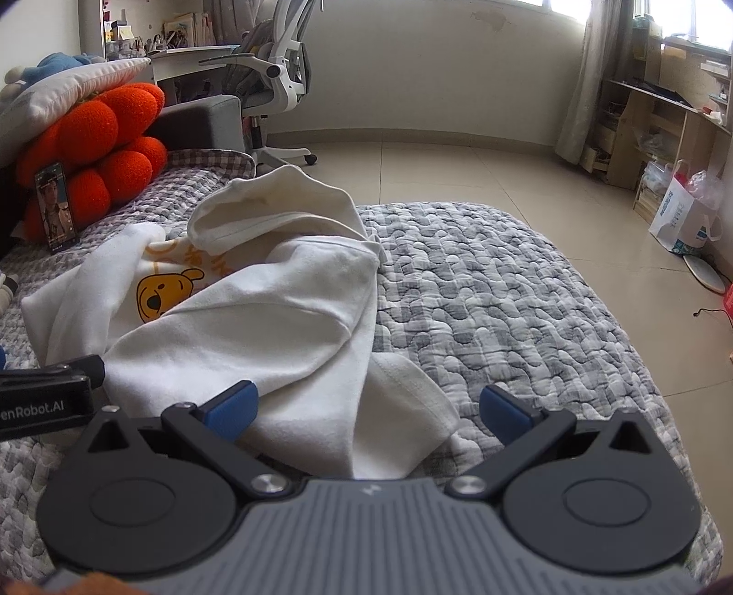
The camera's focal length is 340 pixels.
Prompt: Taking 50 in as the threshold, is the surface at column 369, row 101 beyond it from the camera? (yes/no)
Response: yes

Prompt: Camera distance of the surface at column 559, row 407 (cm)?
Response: Roughly 19.4 cm from the viewpoint.

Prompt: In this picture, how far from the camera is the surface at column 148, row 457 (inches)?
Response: Roughly 2.2 in from the viewpoint.

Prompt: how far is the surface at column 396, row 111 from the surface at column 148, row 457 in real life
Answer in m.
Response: Approximately 2.264 m.

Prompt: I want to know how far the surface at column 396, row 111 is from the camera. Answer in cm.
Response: That's 192.4 cm.

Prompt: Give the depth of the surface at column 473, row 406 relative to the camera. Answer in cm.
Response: 20.0 cm.

